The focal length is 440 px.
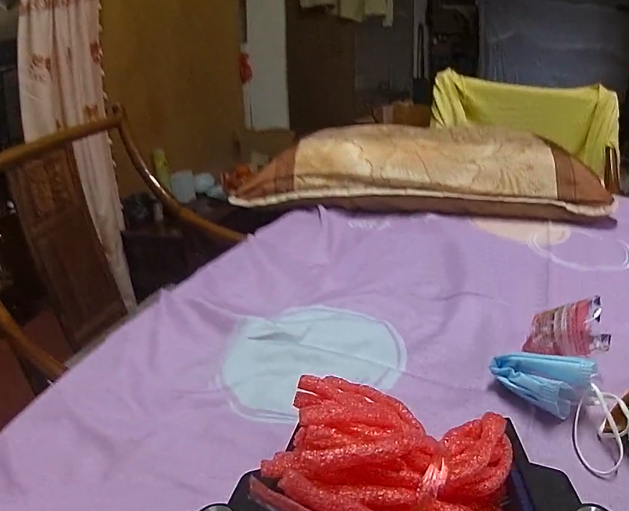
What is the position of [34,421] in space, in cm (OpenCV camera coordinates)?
(-23.5, 11.9, 29.0)

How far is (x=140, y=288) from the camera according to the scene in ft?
6.379

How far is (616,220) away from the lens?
0.592 meters

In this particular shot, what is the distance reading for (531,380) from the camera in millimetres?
253

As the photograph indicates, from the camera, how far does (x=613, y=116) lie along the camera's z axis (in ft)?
3.464

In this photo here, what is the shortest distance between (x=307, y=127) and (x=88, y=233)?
5.829 ft

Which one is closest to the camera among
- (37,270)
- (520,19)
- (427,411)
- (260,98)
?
(427,411)

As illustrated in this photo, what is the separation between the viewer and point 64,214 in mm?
894

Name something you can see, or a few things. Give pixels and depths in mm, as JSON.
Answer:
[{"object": "bed", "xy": [477, 291], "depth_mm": 421}]

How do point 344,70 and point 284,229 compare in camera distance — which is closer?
point 284,229

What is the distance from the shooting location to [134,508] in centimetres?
21.8

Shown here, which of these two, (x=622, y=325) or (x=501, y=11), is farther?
(x=501, y=11)

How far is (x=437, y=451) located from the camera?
8.7cm

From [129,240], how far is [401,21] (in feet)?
7.787

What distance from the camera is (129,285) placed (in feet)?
6.243

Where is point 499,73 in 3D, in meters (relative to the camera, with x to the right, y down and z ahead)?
(2.010, -2.192, 4.524)

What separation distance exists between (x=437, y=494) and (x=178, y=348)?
1.068 feet

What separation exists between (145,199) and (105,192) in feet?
0.701
